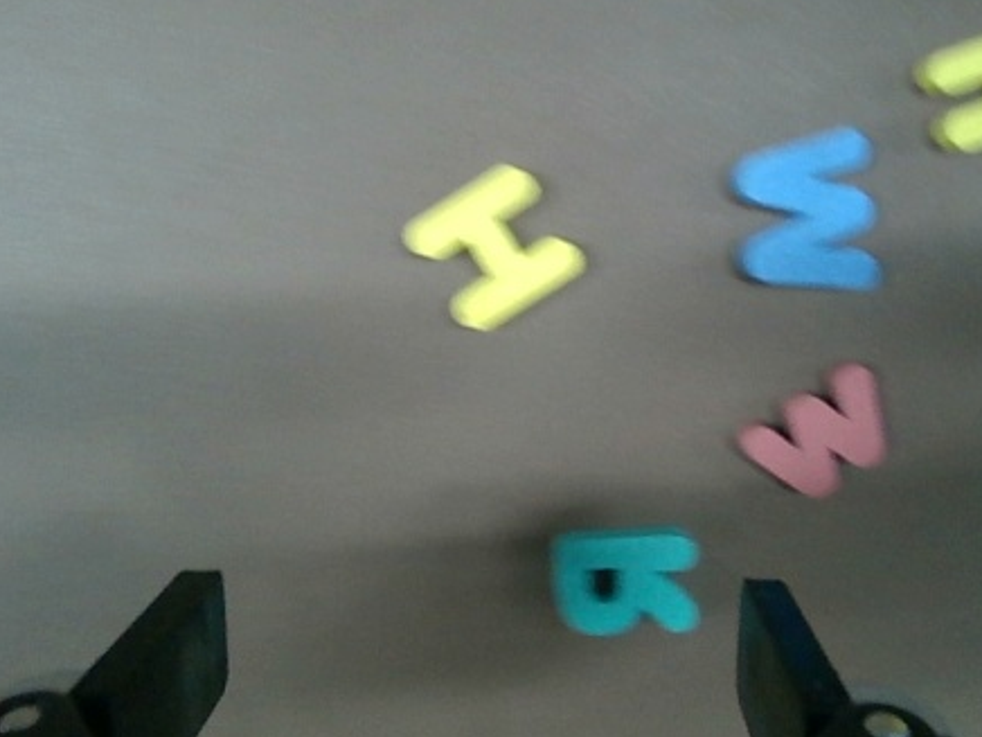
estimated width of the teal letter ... 1 inch
